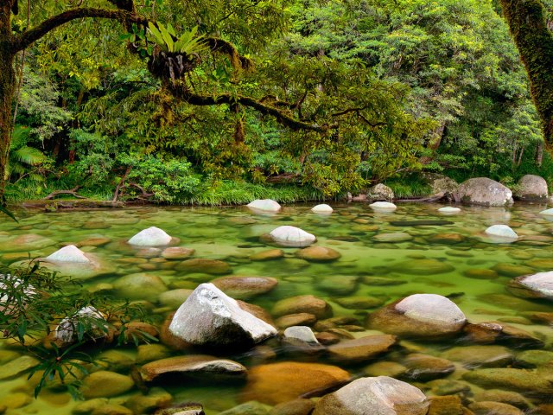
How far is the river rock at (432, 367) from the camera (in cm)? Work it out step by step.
Endpoints: (402, 362), (455, 366)
Real size ≈ 37.9 cm
Size in pixels = √((455 − 402)² + (366 − 362)²) = 53 px
Focal length ≈ 400 px
Distance from the camera = focal length × real size ÷ size in pixels = 400 × 37.9 ÷ 53 = 286.0 cm
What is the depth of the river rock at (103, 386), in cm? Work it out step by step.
Endpoints: (80, 386), (134, 383)
Real size ≈ 34.0 cm
Size in pixels = √((134 − 80)² + (386 − 383)²) = 54 px
Distance from the camera = focal length × real size ÷ size in pixels = 400 × 34.0 ÷ 54 = 251.9 cm
